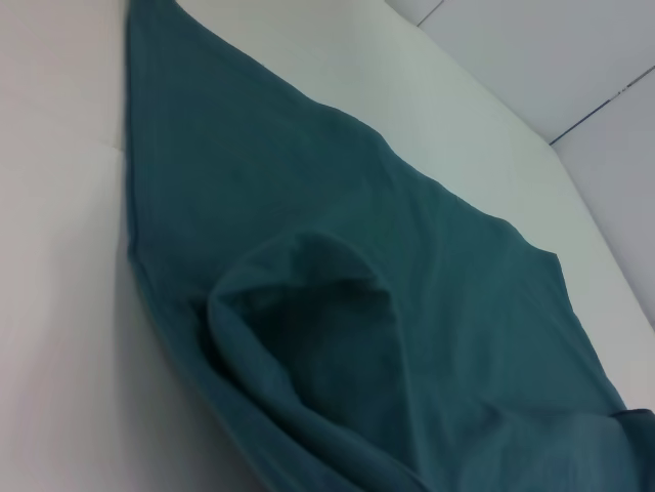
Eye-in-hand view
Estimate how far pixel (621,113) lies from pixel (319,418) in the physical scene. In millimeters, please.
Answer: About 954 millimeters apart.
Which one is closer up, pixel (256,368) or pixel (353,59)?
Answer: Should be pixel (256,368).
Depth estimate for pixel (210,374), please. In millimeters, please.
Answer: I'd say 253 millimeters.
What's the difference between how far pixel (621,113) is and how far pixel (572,363) is from the camera (millimeters)?
Answer: It's 467 millimeters farther away.
Compute the depth of pixel (319,418) in camera coordinates. In millimeters, please.
Answer: I'd estimate 273 millimeters.
